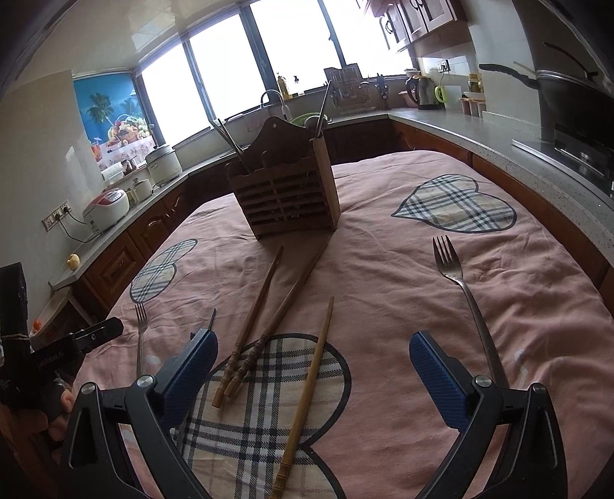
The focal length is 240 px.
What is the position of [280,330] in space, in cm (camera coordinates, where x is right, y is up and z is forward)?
(-2.9, -6.4, 21.6)

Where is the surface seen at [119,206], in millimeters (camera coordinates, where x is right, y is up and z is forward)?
(-1057, 311, 957)

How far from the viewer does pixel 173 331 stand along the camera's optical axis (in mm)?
251

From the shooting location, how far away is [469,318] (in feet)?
0.52

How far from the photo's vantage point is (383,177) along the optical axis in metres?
0.42

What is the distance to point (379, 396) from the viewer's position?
143mm

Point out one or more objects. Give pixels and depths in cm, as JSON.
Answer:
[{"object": "slatted wooden utensil holder", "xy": [288, 196], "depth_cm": 31.2}]

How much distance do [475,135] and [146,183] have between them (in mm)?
1680

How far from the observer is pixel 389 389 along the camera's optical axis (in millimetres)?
144

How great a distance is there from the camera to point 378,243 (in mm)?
275

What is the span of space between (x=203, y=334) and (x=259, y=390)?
10.1 centimetres

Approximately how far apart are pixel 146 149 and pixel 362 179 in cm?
223.2

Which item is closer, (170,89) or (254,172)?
(254,172)

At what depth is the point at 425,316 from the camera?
180mm

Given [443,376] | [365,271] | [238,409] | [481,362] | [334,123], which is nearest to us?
[443,376]

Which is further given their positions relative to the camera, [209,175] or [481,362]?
[209,175]

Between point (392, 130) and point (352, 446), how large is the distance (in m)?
1.37

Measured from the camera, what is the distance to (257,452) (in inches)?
5.01
